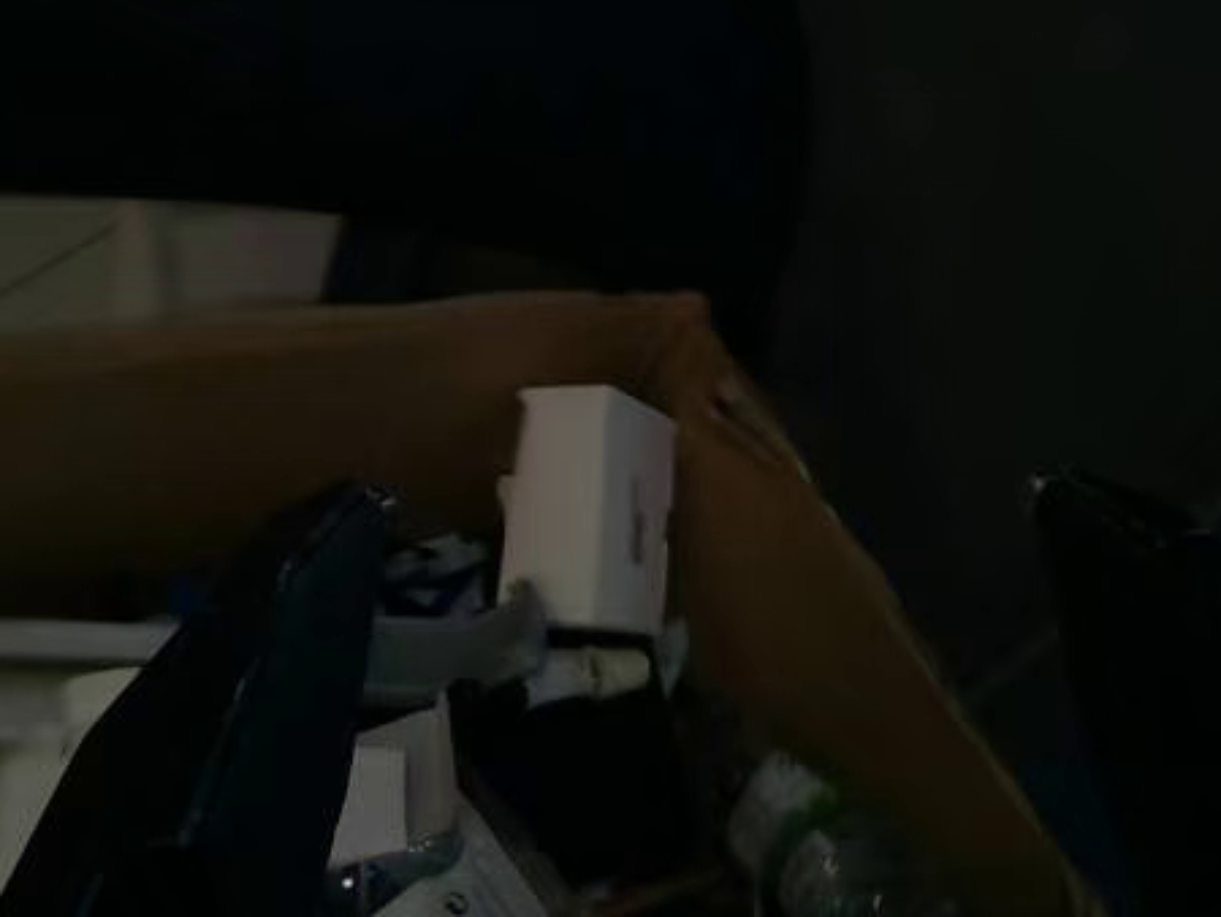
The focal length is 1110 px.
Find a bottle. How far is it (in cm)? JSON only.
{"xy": [828, 861], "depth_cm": 35.7}
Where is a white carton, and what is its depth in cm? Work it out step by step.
Location: (590, 505)
Edges: (575, 631), (593, 387)
Size in pixels = sqrt((593 - 575)^2 + (631 - 387)^2) = 245 px
True size: about 8.4 cm
Depth = focal length * true size / size in pixels = 1110 * 8.4 / 245 = 38.1 cm
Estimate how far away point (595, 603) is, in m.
0.373
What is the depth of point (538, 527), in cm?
38.3
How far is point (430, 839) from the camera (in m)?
0.294
